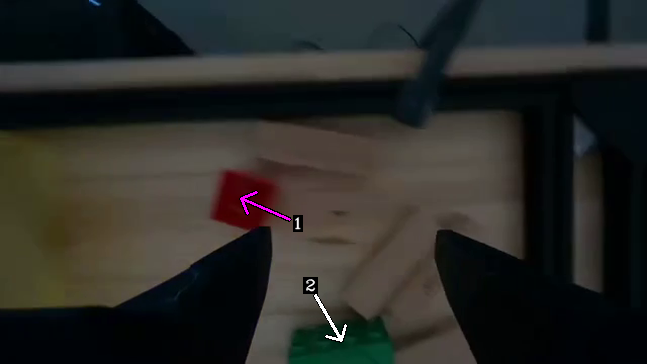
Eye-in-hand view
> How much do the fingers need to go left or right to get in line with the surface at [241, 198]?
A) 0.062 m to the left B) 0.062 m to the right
A) 0.062 m to the left
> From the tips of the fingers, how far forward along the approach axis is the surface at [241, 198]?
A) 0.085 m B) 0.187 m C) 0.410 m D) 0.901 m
A) 0.085 m
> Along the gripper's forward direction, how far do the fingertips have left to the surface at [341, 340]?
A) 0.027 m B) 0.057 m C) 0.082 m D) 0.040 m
B) 0.057 m
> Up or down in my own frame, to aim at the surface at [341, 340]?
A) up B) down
B) down
